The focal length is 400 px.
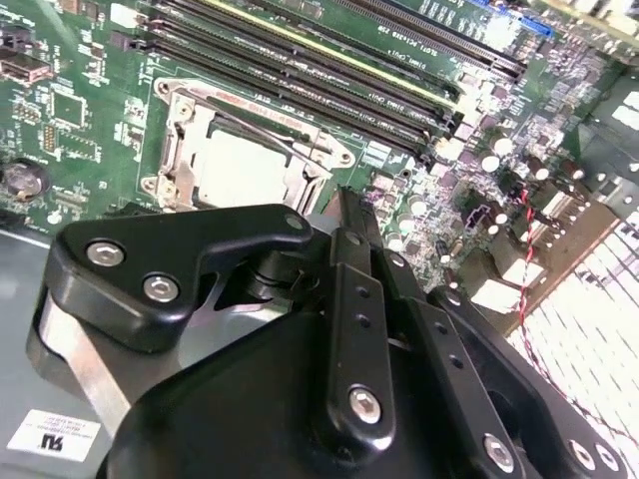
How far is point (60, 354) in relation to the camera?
78mm

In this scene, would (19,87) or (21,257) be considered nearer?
(19,87)

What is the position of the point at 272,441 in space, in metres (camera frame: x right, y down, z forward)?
(-0.007, 0.031, 0.059)

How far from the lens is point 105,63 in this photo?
0.18 meters

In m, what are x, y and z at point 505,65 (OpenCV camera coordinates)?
(0.078, -0.072, 0.163)

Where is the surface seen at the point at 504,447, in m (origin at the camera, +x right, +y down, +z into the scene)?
(0.032, 0.036, 0.067)

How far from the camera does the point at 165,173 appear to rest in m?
0.21

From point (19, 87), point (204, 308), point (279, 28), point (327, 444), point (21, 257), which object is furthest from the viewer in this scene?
point (21, 257)

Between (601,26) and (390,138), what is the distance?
92 millimetres

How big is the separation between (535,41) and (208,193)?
168 millimetres

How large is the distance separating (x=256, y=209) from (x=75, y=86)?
0.15 metres

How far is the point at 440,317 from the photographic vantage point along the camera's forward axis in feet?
0.32

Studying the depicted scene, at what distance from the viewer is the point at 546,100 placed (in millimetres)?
179

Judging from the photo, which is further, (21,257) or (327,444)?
(21,257)

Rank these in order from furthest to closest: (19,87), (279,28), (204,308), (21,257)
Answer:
(21,257)
(19,87)
(279,28)
(204,308)

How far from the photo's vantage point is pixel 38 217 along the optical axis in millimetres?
238

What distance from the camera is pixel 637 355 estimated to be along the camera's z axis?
0.916 ft

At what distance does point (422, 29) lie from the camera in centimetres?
15.9

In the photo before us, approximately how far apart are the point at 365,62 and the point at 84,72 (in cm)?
13.3

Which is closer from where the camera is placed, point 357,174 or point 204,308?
point 204,308

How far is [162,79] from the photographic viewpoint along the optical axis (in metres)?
0.18

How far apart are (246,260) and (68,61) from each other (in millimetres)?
154

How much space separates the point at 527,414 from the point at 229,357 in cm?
7.1
